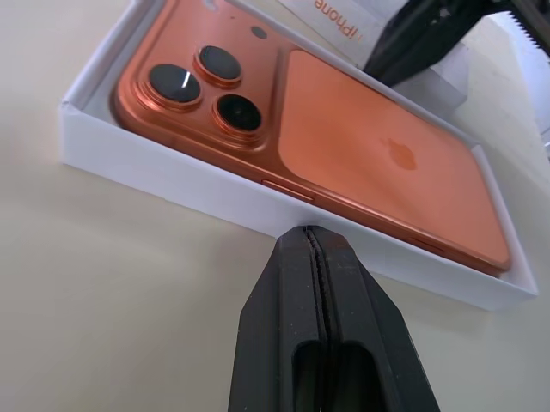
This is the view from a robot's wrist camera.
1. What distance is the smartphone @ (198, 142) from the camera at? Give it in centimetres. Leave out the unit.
8.9
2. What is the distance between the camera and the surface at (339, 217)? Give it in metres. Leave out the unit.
0.099
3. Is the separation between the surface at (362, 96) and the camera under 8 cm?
no
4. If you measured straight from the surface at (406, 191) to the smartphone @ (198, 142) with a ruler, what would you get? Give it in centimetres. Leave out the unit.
7.4
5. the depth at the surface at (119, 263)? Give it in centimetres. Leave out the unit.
8.6
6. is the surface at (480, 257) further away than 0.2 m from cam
no
